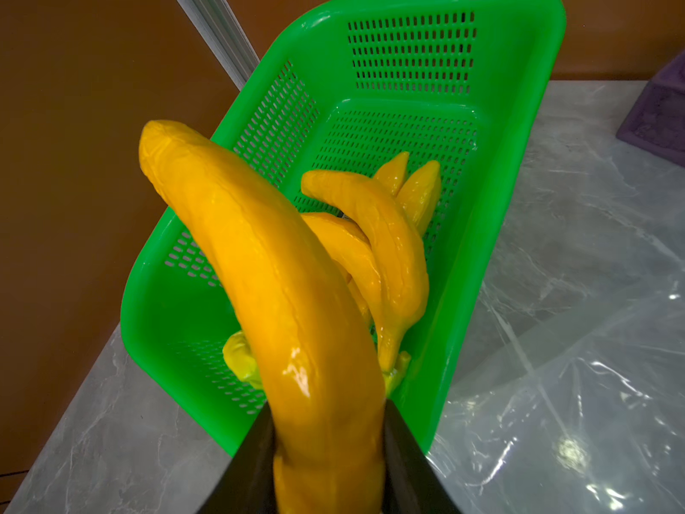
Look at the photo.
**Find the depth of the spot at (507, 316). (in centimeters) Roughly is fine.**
23 centimeters

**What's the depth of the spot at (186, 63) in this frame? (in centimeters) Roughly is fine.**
41 centimeters

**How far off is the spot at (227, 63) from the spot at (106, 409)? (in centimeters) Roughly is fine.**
49 centimeters

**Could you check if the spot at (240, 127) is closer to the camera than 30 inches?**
yes

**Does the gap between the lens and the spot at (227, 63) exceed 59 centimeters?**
no

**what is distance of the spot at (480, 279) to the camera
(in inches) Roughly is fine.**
6 inches

